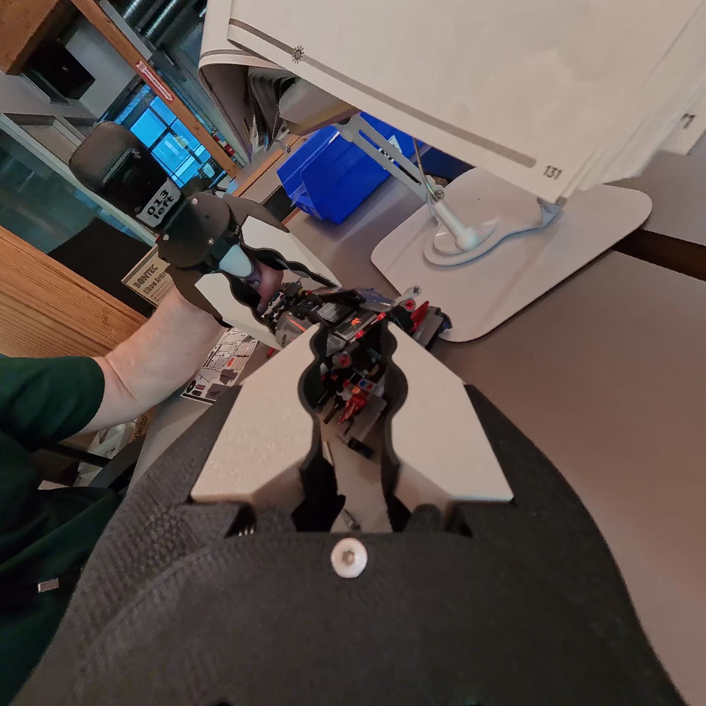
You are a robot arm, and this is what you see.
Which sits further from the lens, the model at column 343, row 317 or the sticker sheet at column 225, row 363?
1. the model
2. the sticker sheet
2. the sticker sheet
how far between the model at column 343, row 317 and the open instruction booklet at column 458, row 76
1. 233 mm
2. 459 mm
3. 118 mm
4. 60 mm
3. 118 mm
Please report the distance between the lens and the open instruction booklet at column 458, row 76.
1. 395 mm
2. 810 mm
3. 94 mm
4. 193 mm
3. 94 mm
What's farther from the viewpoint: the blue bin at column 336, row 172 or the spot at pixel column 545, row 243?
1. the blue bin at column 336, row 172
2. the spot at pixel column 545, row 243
1. the blue bin at column 336, row 172
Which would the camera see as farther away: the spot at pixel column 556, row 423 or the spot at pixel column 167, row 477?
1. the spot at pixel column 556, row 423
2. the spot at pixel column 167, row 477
1. the spot at pixel column 556, row 423
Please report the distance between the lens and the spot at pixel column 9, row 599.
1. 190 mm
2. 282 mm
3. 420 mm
2. 282 mm
